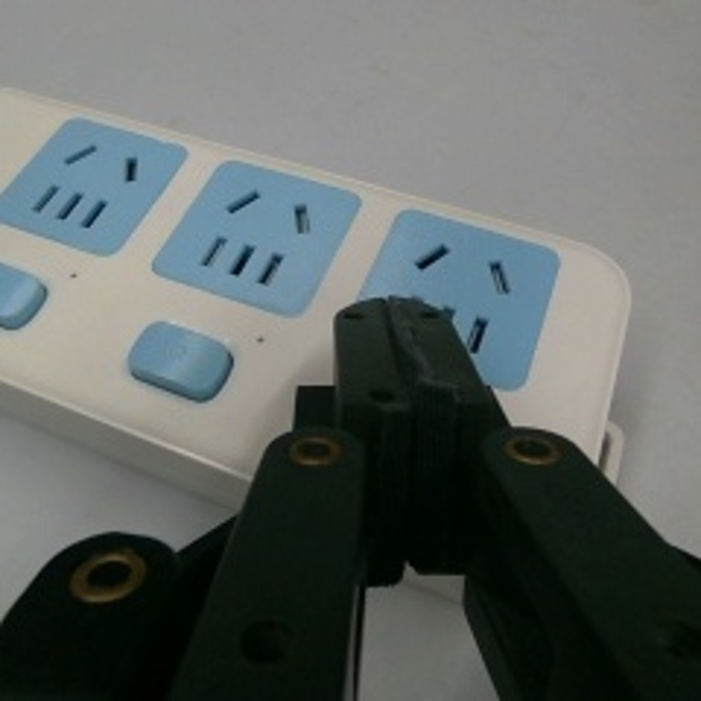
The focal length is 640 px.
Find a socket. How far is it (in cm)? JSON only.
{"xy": [468, 293], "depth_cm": 12.1}
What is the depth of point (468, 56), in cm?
20.0
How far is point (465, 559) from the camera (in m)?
0.080
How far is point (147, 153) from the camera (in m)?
0.145
